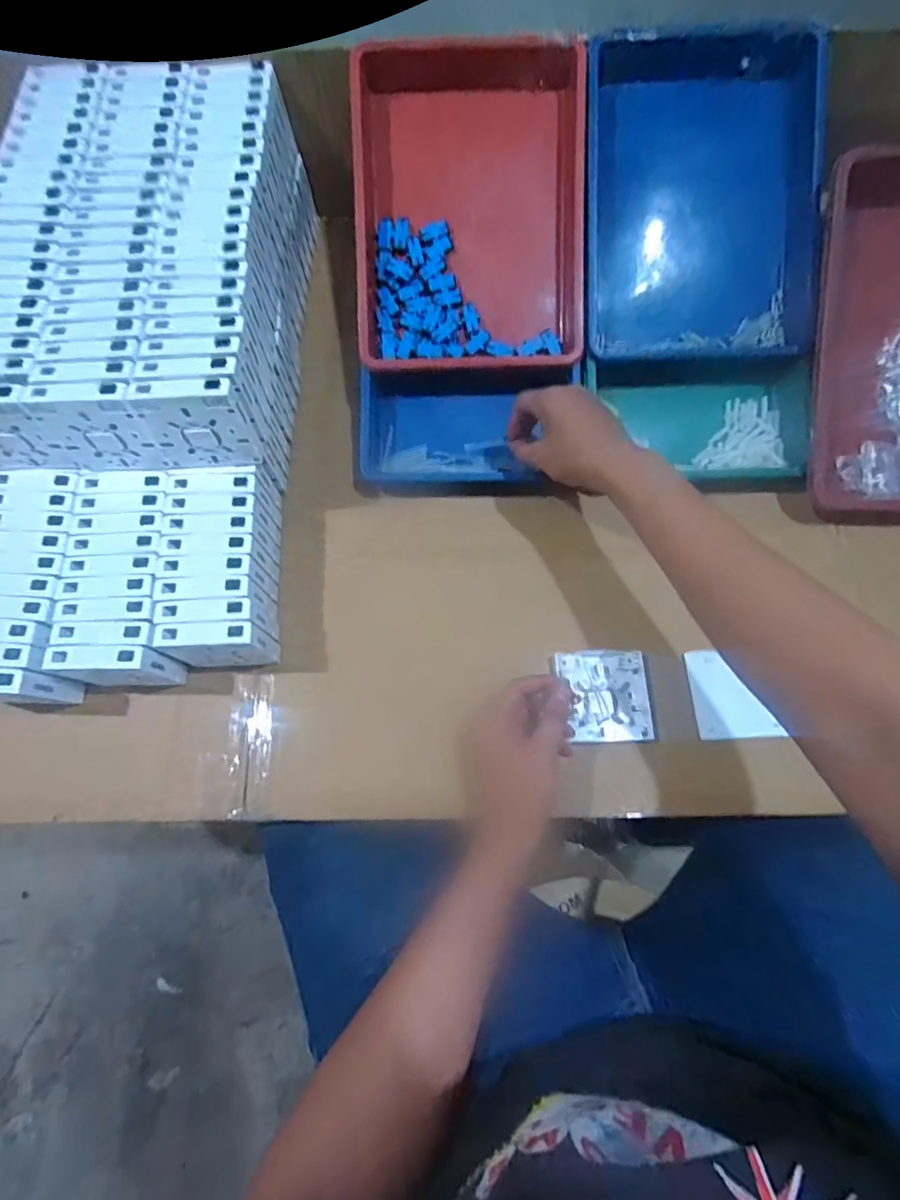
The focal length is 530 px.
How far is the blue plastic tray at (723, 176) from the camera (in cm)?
55.0
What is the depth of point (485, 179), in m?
0.54
